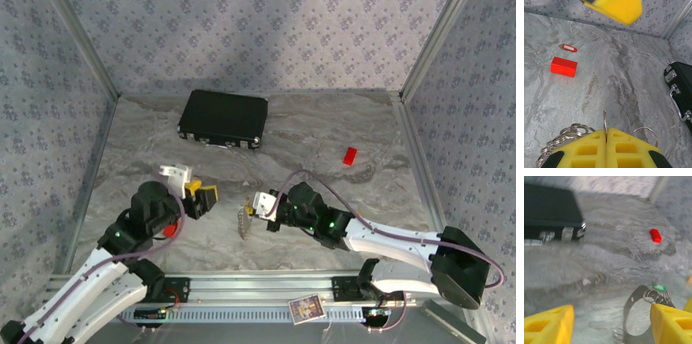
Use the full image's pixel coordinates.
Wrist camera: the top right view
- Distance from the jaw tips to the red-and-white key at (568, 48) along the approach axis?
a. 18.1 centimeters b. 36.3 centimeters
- b. 36.3 centimeters
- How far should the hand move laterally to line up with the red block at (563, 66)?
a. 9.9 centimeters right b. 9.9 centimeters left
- b. 9.9 centimeters left
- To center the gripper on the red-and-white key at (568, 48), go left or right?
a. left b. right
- a. left
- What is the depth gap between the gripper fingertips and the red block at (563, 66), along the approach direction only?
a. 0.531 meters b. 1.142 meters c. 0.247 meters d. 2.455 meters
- c. 0.247 meters
